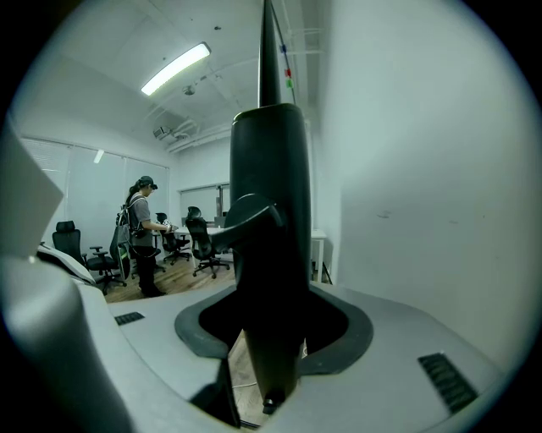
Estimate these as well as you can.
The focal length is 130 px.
measured depth of the spot at column 223, row 200 - 279 centimetres
the spot at column 321, row 160 to the spot at column 185, row 159 straight line - 341 centimetres
camera-to-spot at column 187, row 169 distance - 295 centimetres
